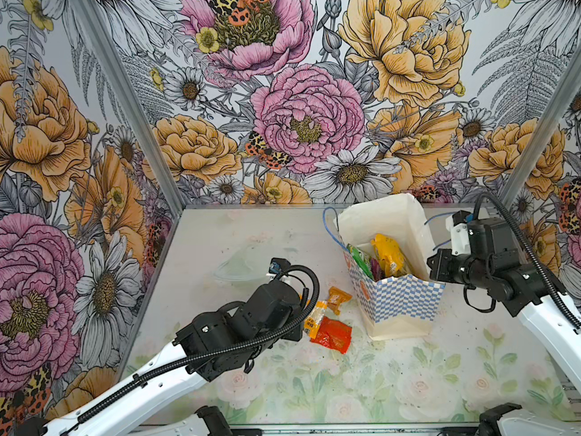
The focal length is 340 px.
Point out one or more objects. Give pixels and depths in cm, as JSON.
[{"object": "small orange candy packet", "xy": [337, 296], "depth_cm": 97.5}]
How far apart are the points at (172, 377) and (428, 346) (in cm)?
67.6
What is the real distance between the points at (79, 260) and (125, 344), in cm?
29.9
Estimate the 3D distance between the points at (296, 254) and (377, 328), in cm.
36.1
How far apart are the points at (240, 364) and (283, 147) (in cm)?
75.1
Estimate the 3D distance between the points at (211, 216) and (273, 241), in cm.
26.5
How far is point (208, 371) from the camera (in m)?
0.455
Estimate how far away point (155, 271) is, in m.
1.103
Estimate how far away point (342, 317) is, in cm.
95.8
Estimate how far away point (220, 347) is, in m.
0.454
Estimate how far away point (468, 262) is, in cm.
63.7
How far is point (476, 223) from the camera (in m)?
0.588
